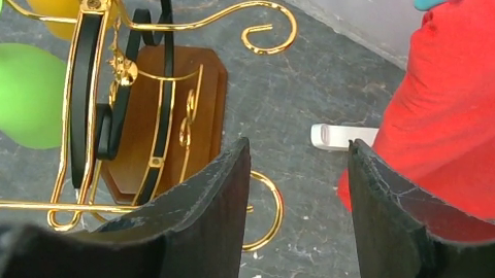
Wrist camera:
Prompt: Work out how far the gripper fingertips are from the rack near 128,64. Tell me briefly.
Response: Straight-line range from the fingertips to the rack near 128,64: 22.7 centimeters.

